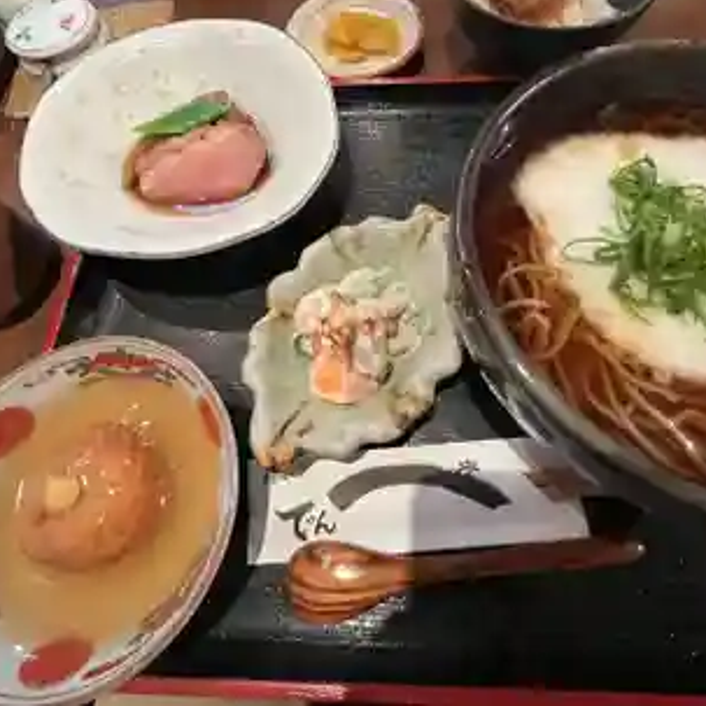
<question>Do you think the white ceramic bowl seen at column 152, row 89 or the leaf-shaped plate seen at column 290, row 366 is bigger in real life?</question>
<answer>white ceramic bowl</answer>
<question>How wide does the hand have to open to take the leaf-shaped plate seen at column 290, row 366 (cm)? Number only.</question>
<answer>9.3</answer>
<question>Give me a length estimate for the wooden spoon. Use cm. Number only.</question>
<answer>15.3</answer>
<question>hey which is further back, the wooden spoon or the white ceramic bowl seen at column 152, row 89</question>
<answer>white ceramic bowl</answer>
